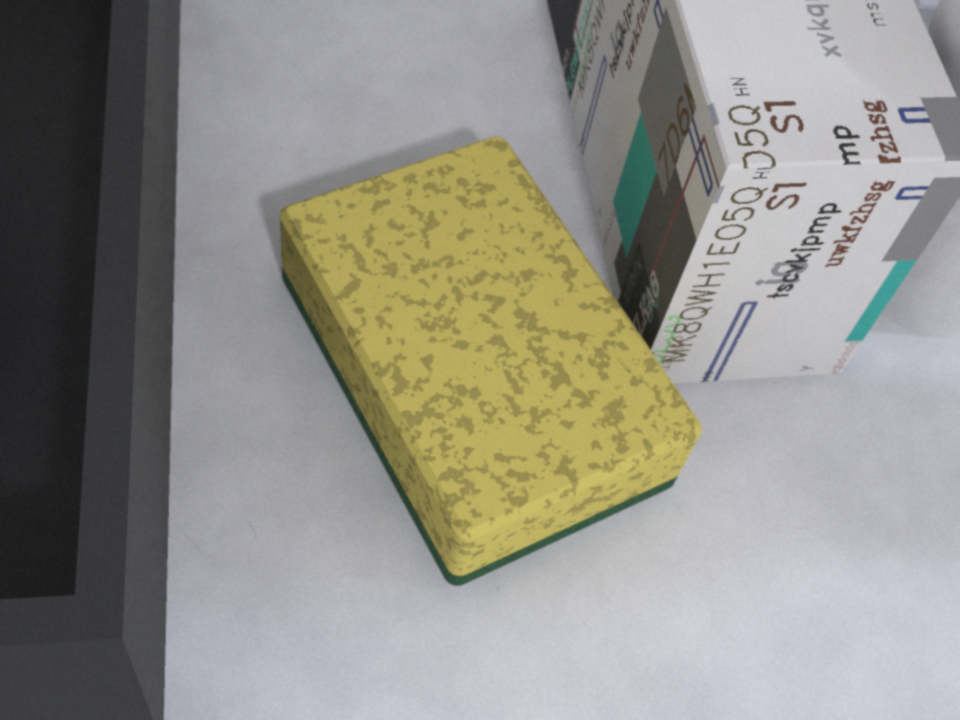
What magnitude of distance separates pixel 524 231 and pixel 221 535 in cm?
11.6

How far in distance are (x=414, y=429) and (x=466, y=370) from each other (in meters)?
0.022

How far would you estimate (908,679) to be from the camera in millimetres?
328

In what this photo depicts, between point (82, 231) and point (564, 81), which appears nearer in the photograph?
point (82, 231)

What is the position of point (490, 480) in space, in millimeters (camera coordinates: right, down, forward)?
(3, 29, 309)

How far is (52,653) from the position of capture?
239mm

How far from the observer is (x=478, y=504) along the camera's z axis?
306 mm

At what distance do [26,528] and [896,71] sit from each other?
0.243 metres

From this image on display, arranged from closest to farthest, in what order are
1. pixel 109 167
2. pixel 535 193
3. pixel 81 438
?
pixel 109 167, pixel 81 438, pixel 535 193

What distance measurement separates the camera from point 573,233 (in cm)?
39.4

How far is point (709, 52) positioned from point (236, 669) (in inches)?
7.41

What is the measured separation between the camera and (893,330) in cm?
38.8

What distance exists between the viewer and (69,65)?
15.89 inches

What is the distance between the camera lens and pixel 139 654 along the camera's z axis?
0.260 m

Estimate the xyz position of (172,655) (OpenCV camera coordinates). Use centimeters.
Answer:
(-7.5, 7.2, 31.1)

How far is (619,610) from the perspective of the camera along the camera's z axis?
0.330 metres

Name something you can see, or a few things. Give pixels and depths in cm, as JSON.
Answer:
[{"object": "sponge", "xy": [482, 356], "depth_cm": 32.8}]

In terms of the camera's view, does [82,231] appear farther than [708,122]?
Yes
